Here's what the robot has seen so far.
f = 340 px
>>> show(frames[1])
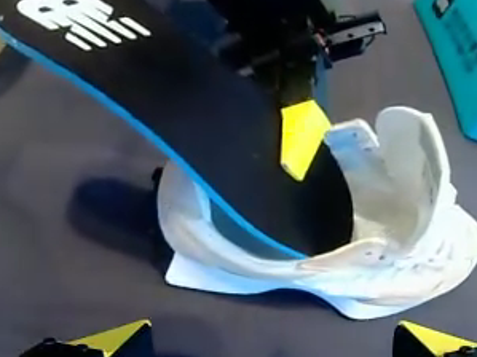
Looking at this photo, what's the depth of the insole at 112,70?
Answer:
116 millimetres
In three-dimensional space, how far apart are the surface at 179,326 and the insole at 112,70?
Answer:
193 millimetres
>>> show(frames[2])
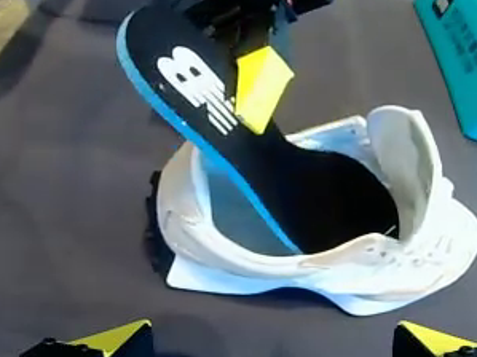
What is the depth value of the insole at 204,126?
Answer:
140 millimetres
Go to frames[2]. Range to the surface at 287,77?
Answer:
172 millimetres
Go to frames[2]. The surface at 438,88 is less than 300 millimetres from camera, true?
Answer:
no
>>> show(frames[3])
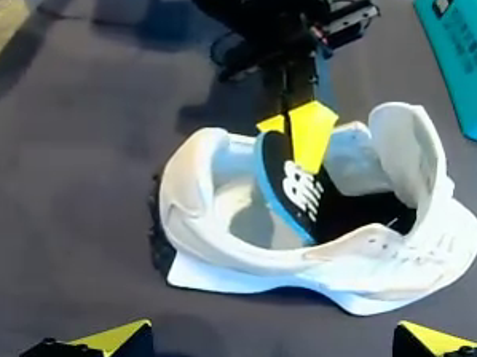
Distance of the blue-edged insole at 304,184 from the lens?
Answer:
190 millimetres
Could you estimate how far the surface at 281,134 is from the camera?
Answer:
190 millimetres
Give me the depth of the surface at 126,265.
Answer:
252 millimetres
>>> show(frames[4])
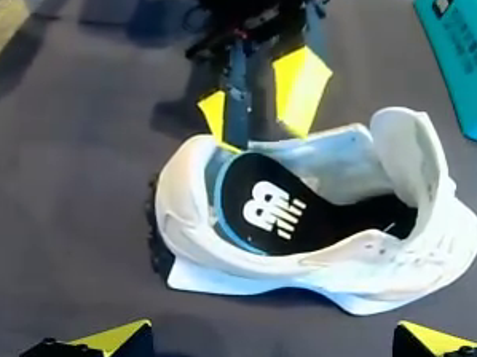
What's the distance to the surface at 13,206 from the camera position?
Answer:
259 millimetres
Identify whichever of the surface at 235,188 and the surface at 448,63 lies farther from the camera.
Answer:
the surface at 448,63
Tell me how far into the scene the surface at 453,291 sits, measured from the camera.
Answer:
277 millimetres
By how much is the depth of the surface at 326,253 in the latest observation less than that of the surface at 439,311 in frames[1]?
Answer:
88 millimetres
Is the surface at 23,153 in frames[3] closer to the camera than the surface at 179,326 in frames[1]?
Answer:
no
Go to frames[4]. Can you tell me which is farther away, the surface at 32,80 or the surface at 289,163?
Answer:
the surface at 32,80
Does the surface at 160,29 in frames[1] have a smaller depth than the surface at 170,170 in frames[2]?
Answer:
yes
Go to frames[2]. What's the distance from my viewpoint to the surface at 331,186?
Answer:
200 millimetres
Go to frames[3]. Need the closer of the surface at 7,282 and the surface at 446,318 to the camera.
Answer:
the surface at 7,282
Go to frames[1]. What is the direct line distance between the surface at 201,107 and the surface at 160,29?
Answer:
42 millimetres
